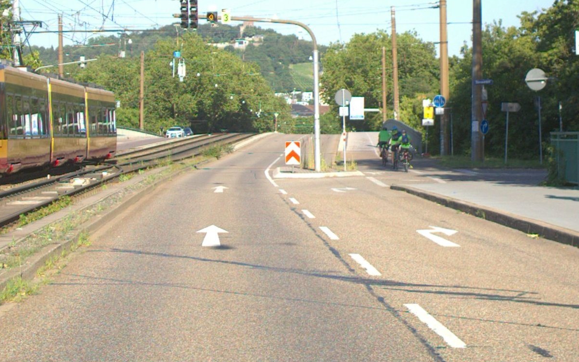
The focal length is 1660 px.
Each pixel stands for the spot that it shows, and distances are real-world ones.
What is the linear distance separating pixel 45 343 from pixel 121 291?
3864 mm

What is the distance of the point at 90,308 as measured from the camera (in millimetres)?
14253

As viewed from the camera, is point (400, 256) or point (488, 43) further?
point (488, 43)

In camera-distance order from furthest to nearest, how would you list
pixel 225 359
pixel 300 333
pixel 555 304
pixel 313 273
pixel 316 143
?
pixel 316 143 > pixel 313 273 > pixel 555 304 > pixel 300 333 > pixel 225 359

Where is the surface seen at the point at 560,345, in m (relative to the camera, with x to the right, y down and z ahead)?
(1.95, 1.17, 12.00)

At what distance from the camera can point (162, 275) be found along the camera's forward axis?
17.7 metres

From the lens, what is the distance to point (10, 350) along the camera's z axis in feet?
37.6

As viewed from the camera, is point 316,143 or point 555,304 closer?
point 555,304

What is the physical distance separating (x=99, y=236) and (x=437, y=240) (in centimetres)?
472

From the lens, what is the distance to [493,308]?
47.8 ft

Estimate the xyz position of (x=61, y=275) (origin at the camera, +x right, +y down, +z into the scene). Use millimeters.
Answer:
(-2422, 988, 17548)

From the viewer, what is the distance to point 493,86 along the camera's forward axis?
234 feet

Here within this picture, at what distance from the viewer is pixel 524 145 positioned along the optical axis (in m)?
79.8

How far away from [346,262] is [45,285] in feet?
14.7

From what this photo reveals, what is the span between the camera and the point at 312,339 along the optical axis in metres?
12.2

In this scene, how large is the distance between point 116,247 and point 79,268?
3.45 meters

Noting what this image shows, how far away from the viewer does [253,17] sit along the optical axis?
58176mm

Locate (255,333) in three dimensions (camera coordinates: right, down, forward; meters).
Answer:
(-0.26, 1.15, 12.68)

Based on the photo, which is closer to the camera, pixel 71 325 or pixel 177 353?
pixel 177 353

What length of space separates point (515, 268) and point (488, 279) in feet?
4.78

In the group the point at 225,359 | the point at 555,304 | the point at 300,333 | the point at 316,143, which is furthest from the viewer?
the point at 316,143

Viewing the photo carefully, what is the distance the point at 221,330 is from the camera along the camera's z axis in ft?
41.8

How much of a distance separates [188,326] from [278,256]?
6.93 meters
